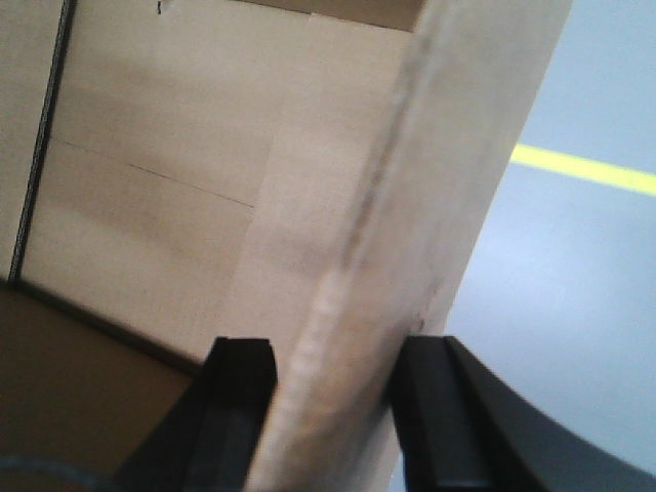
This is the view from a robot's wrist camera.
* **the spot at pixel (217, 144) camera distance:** 354 mm.
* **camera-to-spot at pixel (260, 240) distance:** 336 mm.
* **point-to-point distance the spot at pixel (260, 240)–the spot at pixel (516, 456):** 278 mm.
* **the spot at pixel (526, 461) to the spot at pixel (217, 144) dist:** 318 mm.
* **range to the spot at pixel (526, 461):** 66 mm.
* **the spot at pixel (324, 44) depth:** 324 mm.
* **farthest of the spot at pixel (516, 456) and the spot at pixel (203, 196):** The spot at pixel (203, 196).
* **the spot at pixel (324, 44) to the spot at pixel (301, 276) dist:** 148 mm.
